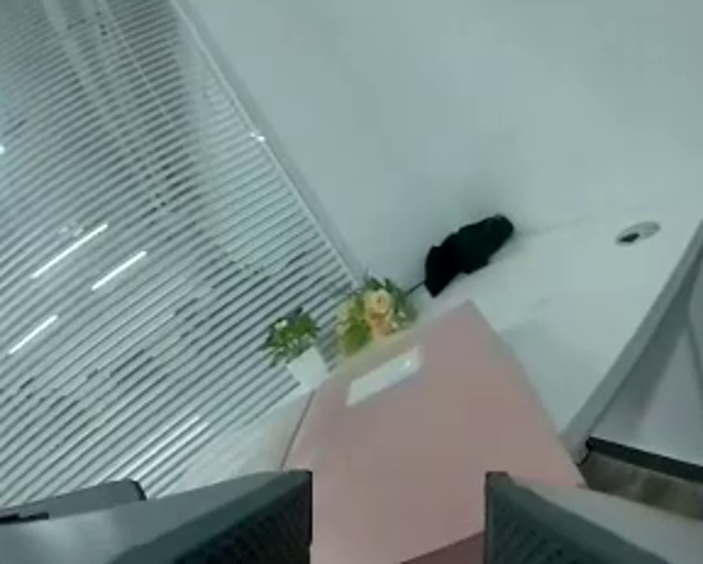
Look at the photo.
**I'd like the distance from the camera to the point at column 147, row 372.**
approx. 28.0 inches

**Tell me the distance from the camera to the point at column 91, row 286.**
approx. 27.1 inches

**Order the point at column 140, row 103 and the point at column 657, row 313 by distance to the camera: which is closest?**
the point at column 657, row 313

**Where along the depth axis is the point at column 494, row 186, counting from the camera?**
approx. 28.4 inches

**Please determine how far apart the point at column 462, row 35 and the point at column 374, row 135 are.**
approx. 13.2 inches

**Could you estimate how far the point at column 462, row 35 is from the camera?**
approx. 22.8 inches

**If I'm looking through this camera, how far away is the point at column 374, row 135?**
approx. 34.3 inches

